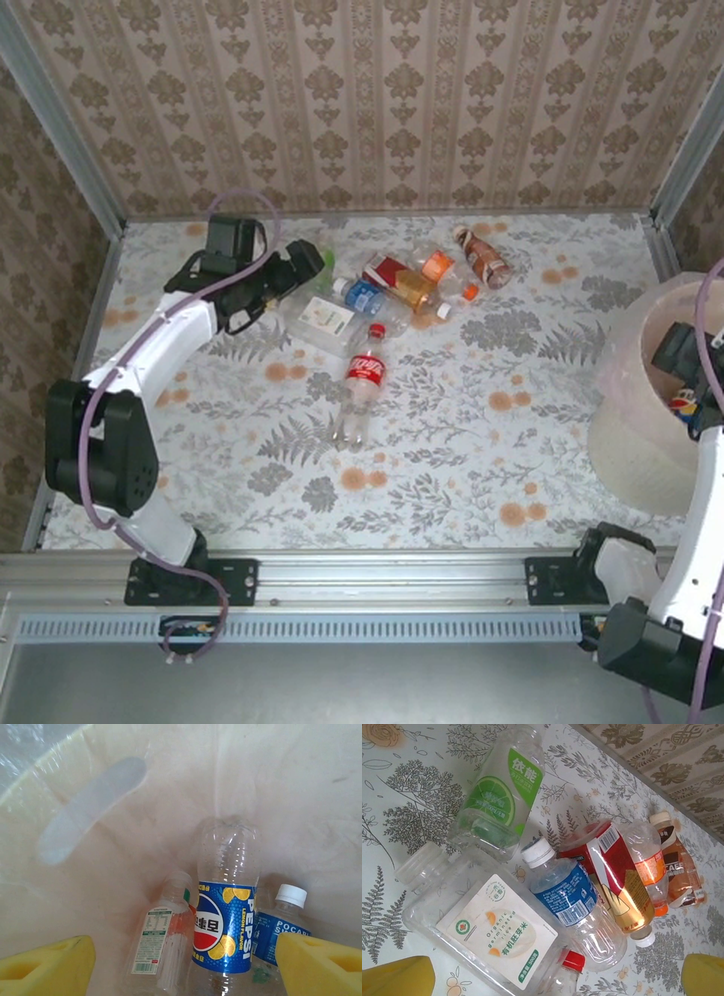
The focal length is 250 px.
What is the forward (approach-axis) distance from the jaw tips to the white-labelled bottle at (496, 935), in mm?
96
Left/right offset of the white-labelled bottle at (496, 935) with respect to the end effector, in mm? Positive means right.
-49
